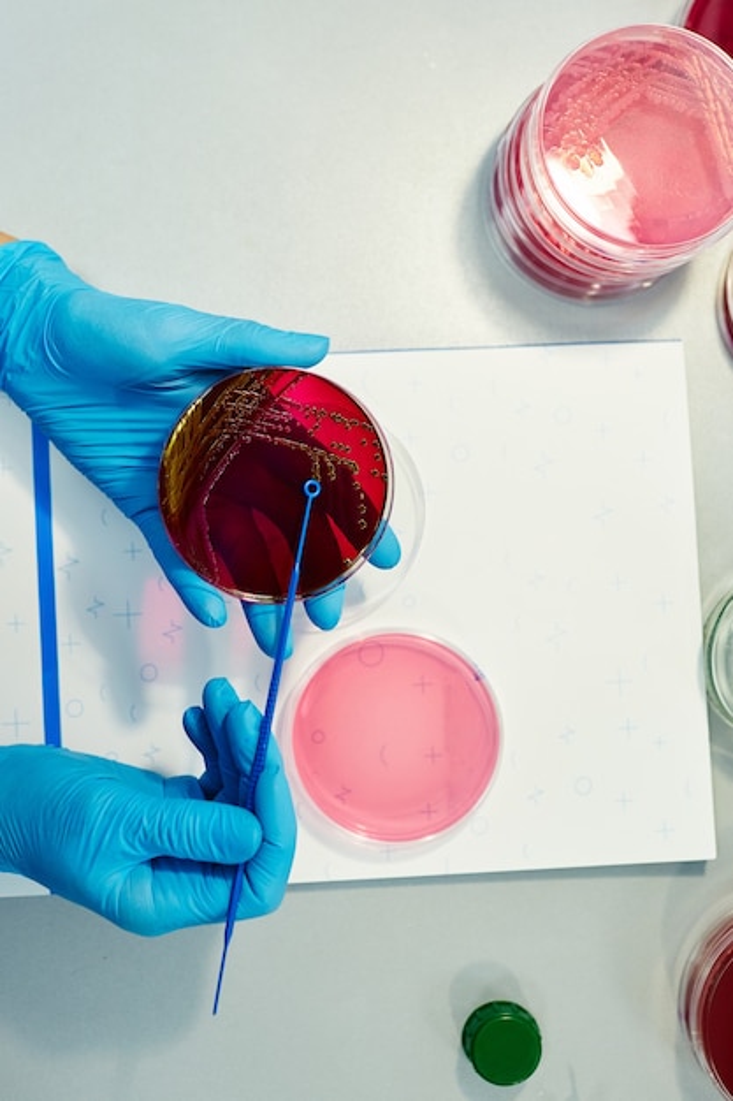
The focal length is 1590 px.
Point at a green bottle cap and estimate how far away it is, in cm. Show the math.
Position in the image: (503, 1042)
Endpoints: (486, 1005), (521, 1080)
Span in the image = √((521 − 486)² + (1080 − 1005)²) = 83 px
Real span ≈ 3.4 cm
Depth = focal length × real span / span in the image = 1590 × 3.4 / 83 = 65.1 cm
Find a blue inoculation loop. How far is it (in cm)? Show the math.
Position in the image: (266, 721)
Endpoints: (213, 1012), (313, 479)
Span in the image = √((313 − 213)² + (1012 − 479)²) = 542 px
Real span ≈ 20.2 cm
Depth = focal length × real span / span in the image = 1590 × 20.2 / 542 = 59.3 cm
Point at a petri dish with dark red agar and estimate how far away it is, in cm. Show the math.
Position in the image: (268, 479)
Endpoints: (174, 546), (375, 421)
Span in the image = √((375 − 174)² + (546 − 421)²) = 237 px
Real span ≈ 8.8 cm
Depth = focal length × real span / span in the image = 1590 × 8.8 / 237 = 59.0 cm
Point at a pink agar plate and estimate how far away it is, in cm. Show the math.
Position in the image: (396, 737)
Endpoints: (303, 787), (487, 688)
Span in the image = √((487 − 303)² + (787 − 688)²) = 209 px
Real span ≈ 8.9 cm
Depth = focal length × real span / span in the image = 1590 × 8.9 / 209 = 67.7 cm
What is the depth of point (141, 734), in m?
0.670
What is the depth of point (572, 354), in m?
0.678
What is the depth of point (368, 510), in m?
0.588
